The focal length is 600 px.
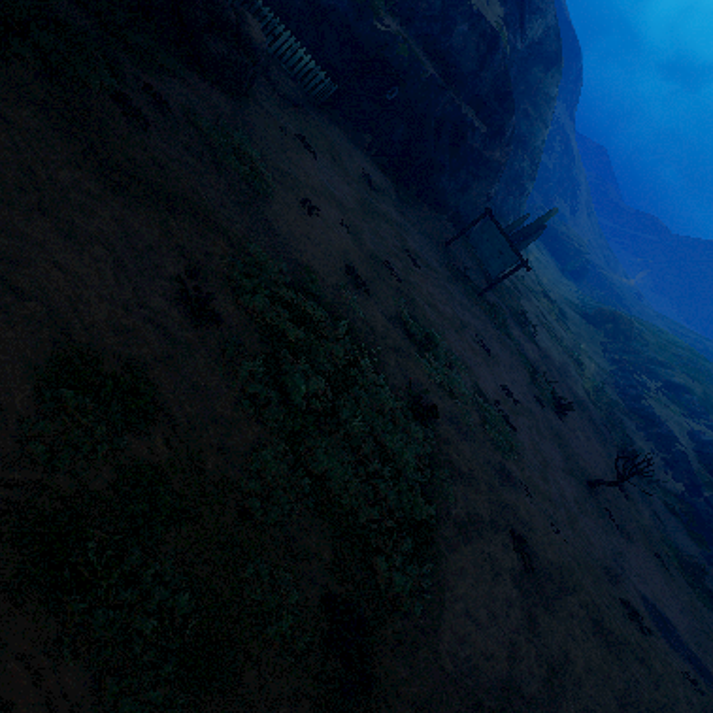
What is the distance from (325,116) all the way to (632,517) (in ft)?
53.7

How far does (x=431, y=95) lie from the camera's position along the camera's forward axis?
76.8ft

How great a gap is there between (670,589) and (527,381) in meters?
6.62

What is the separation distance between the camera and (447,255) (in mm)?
23284

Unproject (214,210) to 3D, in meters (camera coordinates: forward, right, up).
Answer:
(9.18, -2.26, 2.33)

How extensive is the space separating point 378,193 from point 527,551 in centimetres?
1222

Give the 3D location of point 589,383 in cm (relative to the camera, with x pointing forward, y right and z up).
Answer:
(3286, 1196, -116)

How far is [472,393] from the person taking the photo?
1463cm

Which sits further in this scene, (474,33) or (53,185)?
(474,33)

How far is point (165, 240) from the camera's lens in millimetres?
7620

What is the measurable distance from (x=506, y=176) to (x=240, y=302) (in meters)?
39.3

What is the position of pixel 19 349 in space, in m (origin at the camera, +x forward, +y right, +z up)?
(4.92, -2.84, 0.07)

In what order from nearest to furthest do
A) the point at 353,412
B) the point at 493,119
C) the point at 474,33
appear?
the point at 353,412 < the point at 474,33 < the point at 493,119

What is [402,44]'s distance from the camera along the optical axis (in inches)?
878

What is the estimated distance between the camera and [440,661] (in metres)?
7.56

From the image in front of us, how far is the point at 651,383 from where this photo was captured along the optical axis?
4312cm

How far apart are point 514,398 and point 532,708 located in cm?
968

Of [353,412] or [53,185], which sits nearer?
[53,185]

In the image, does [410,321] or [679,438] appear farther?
[679,438]

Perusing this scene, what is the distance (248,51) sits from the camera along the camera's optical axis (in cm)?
1313

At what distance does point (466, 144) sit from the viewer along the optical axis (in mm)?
26005

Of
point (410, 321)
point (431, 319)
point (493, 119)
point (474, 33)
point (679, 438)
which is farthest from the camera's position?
point (679, 438)

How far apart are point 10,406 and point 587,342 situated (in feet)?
148
